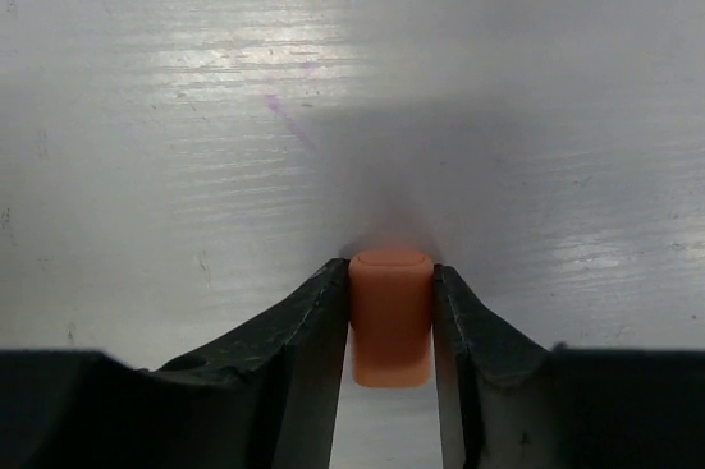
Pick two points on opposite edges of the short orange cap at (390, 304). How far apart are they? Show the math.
Actual size: about 4.0 cm
Opposite edges: (390, 248), (390, 387)
Apparent size = 387 - 248 = 139 px
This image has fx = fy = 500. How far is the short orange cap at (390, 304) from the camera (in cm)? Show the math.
Distance = focal length * actual size / apparent size = 500 * 4.0 / 139 = 14.4 cm
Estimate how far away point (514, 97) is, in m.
0.137
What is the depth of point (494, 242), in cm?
15.1
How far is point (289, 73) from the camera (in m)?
0.133
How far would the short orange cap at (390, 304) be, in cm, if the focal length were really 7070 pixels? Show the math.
Distance = focal length * actual size / apparent size = 7070 * 4.0 / 139 = 203.5 cm
